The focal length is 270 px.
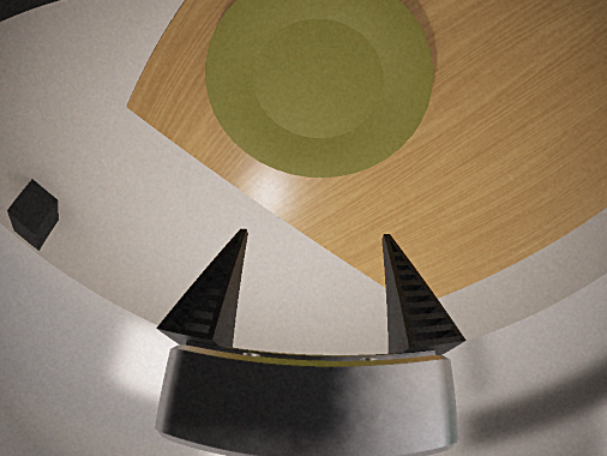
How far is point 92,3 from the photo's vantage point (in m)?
0.57

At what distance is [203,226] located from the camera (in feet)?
5.35

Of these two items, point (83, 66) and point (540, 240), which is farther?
point (83, 66)

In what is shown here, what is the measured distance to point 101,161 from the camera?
1260 mm

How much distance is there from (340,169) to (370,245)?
191 mm

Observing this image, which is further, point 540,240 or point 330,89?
point 540,240

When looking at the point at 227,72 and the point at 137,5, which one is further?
the point at 137,5

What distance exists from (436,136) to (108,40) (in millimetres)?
1315

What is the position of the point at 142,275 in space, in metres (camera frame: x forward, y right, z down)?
(2.346, -1.642, 0.507)

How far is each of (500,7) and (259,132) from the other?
32.4 centimetres

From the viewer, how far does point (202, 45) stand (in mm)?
228

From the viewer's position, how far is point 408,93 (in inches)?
9.69

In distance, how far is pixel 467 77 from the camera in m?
0.23

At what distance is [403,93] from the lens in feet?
0.81

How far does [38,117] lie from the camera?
986mm

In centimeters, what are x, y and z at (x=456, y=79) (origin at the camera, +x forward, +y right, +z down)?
(23.3, 17.4, -16.6)

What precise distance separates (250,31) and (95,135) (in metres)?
1.48

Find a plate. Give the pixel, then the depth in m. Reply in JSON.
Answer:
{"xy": [318, 73], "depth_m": 0.248}
